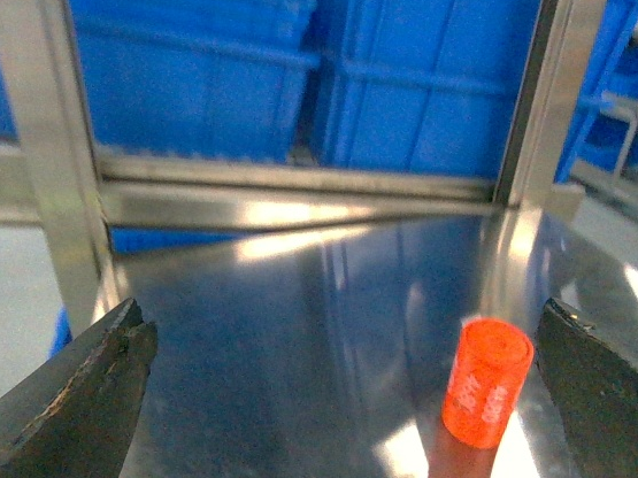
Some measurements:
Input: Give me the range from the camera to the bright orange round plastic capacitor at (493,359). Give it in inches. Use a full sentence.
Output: The bright orange round plastic capacitor at (493,359) appears at a camera distance of 11.8 in.
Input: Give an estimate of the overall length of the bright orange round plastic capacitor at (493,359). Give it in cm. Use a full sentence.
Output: Along its longest axis, the bright orange round plastic capacitor at (493,359) measures 9.2 cm.
